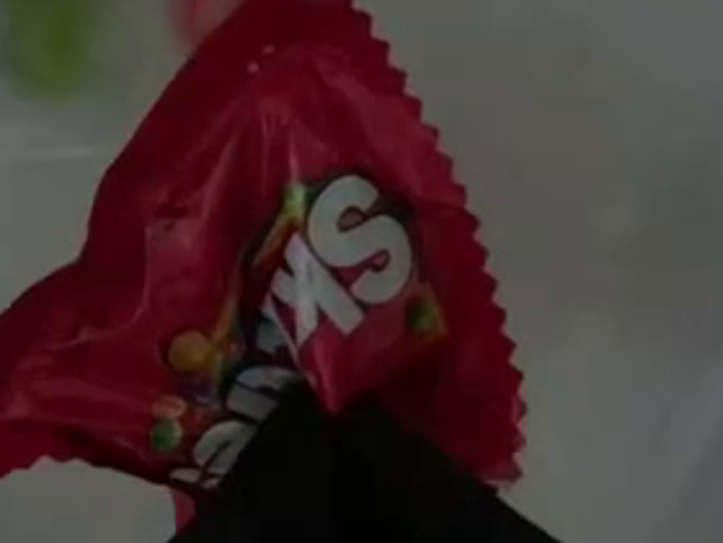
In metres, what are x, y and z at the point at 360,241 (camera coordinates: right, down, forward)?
(0.000, -0.003, 0.100)

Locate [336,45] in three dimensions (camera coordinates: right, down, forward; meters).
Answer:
(-0.003, -0.027, 0.102)

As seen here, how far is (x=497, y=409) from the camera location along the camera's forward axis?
0.356 feet

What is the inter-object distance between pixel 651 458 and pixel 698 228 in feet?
0.163

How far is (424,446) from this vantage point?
0.087 metres

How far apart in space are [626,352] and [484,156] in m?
0.051

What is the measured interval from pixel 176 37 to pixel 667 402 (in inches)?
5.06

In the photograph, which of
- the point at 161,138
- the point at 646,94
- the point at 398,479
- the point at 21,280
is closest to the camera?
the point at 398,479

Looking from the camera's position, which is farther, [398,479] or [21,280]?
[21,280]

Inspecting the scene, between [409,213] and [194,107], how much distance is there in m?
0.029

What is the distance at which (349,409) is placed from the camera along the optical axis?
0.318 ft

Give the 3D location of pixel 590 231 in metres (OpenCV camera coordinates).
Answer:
(0.046, -0.008, 0.178)

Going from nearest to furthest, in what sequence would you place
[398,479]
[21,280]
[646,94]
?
[398,479], [646,94], [21,280]

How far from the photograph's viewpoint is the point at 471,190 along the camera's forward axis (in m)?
0.180

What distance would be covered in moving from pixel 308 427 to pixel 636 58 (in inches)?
4.55

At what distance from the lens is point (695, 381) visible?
181mm

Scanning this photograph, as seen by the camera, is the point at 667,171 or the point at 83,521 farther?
the point at 83,521

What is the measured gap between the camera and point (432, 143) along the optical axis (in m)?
0.104

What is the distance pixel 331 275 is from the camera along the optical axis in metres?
0.098

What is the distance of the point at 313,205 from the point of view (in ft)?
0.323

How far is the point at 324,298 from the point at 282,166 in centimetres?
1.6

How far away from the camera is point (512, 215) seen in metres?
0.179
